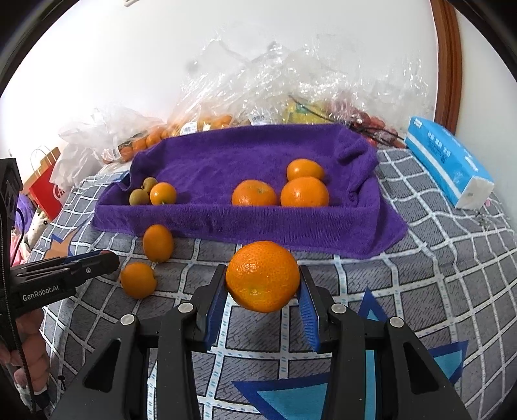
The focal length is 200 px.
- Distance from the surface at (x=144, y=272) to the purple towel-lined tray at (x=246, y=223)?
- 3.9 inches
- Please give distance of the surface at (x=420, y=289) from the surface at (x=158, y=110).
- 25.3 inches
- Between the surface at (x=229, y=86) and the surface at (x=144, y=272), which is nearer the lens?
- the surface at (x=144, y=272)
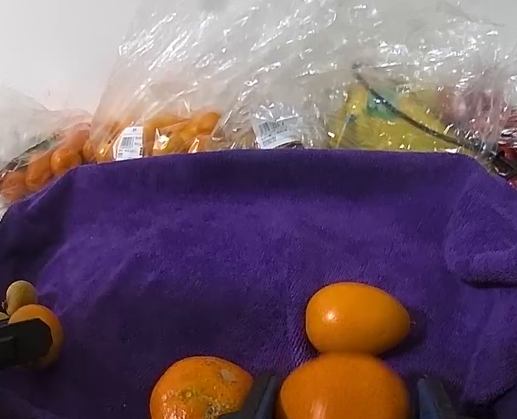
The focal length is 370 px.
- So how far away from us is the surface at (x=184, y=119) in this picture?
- 13.8 inches
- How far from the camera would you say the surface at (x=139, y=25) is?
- 13.1 inches
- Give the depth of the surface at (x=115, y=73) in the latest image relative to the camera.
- 14.3 inches
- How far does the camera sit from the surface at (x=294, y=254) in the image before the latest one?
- 6.5 inches
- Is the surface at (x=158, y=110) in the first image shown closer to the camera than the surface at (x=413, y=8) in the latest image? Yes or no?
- no
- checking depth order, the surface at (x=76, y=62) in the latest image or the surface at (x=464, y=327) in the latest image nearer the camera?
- the surface at (x=464, y=327) in the latest image
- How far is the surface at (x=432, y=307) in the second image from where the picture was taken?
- 6.2 inches
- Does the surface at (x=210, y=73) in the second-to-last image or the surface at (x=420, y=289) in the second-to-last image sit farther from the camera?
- the surface at (x=210, y=73) in the second-to-last image
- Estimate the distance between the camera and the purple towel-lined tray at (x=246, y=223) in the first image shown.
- 6.5 inches
